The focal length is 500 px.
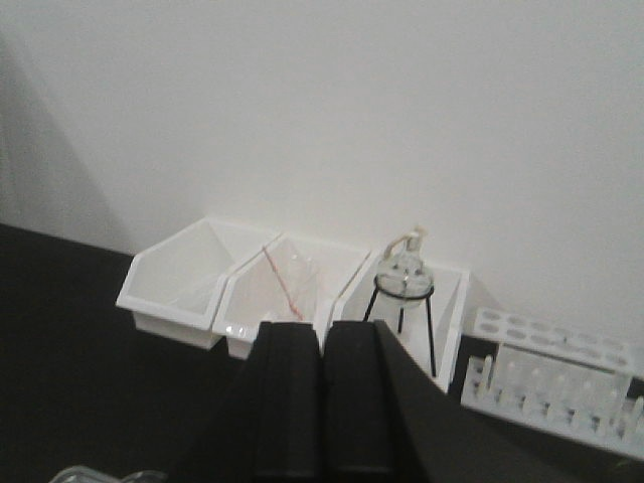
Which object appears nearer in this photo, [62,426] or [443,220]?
[62,426]

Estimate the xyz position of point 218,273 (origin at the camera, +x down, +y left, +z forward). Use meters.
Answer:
(0.086, 0.188, 0.903)

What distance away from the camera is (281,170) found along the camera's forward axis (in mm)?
821

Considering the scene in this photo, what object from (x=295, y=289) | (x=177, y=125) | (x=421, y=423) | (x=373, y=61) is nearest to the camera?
(x=421, y=423)

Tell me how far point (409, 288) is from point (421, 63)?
12.12 inches

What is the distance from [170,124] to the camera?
0.867m

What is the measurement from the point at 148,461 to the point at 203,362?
0.566ft

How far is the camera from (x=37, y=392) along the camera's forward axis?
631mm

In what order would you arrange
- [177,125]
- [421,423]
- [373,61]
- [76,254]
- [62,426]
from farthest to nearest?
1. [76,254]
2. [177,125]
3. [373,61]
4. [62,426]
5. [421,423]

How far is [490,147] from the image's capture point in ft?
2.271

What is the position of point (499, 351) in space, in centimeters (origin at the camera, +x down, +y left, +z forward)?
(16.0, -22.5, 63.6)

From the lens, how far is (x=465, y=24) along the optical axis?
65.2 cm

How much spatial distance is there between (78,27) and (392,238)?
65.1 centimetres

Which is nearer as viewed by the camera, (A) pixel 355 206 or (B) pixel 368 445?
(B) pixel 368 445

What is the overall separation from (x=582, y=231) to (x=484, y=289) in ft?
0.525

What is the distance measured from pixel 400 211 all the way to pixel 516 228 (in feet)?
0.550

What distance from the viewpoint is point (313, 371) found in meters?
0.096

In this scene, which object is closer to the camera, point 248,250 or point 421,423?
point 421,423

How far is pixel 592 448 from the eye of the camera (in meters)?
0.591

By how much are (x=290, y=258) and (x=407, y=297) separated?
0.241 meters

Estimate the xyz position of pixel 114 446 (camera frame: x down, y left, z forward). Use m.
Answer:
(0.246, 0.232, 0.559)

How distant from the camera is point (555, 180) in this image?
67.7 cm

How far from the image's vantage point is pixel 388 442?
8.2 centimetres
